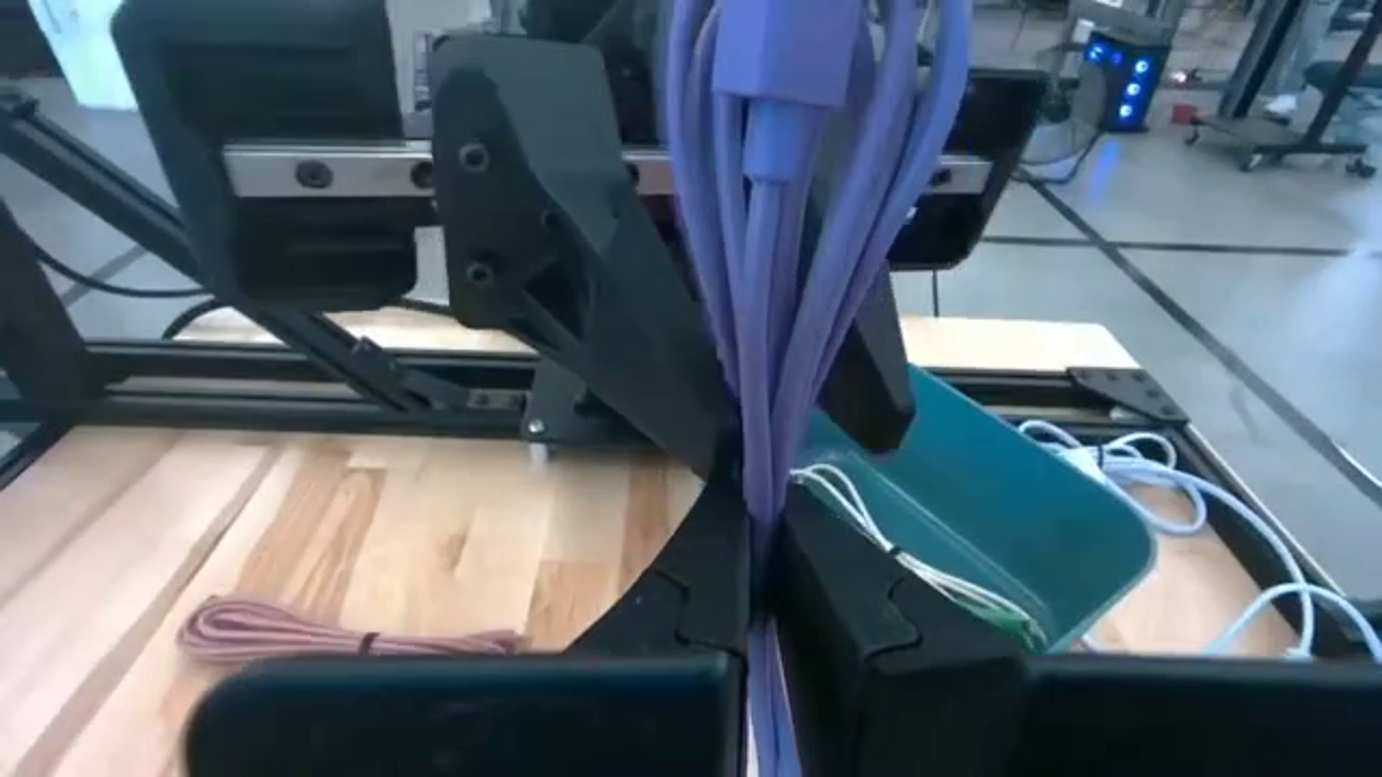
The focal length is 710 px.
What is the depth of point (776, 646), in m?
0.09
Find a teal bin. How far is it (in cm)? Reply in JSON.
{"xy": [981, 503], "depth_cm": 39.0}
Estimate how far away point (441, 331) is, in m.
0.56
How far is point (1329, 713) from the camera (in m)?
0.04
